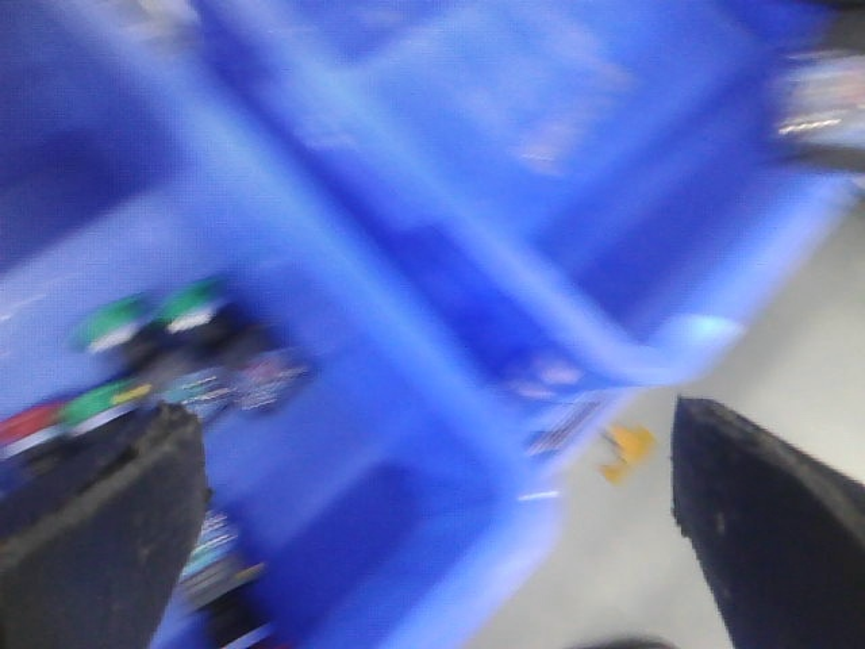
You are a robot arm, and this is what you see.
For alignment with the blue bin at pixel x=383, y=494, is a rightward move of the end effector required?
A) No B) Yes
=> A
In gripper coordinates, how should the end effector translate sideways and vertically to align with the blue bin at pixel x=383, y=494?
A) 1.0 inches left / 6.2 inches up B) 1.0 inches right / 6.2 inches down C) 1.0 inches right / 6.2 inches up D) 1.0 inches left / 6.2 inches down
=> D
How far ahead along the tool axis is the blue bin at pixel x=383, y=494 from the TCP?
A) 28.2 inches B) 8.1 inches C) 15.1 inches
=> B
